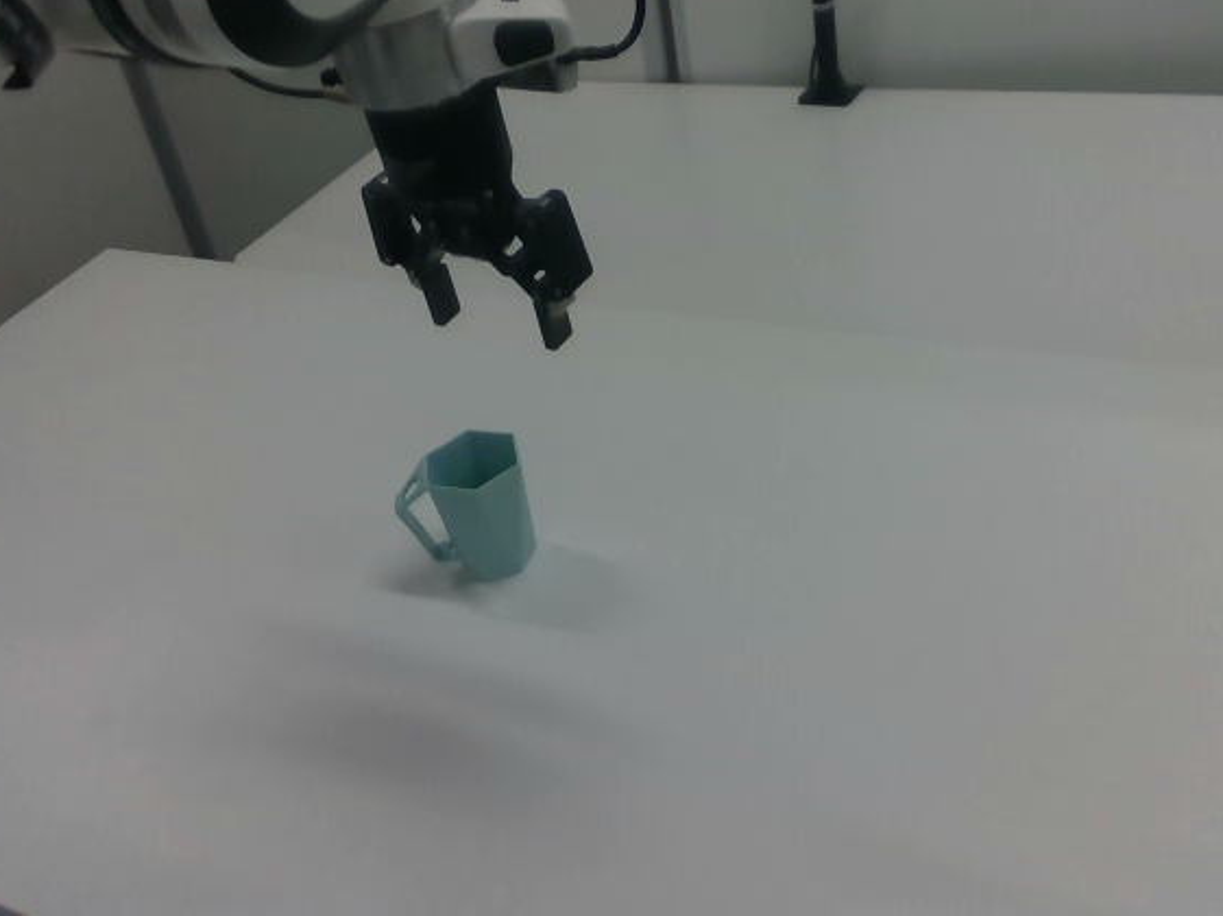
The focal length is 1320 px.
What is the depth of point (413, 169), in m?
0.74
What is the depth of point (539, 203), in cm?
74.4
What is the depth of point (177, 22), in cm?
60.6
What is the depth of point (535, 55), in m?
0.71
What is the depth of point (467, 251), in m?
0.80
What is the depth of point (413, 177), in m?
0.74
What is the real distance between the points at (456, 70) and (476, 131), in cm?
4.0
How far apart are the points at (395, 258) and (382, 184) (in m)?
0.05
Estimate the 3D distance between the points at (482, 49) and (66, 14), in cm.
20.4
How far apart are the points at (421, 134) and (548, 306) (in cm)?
13.1
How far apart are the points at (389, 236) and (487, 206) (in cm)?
9.7
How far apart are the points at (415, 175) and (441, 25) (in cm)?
8.9
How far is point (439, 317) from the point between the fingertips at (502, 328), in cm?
4.5
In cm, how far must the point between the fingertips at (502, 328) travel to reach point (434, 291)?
5.0
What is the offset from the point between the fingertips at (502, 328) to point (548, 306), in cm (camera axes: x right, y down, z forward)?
3.2, -1.1, -4.9
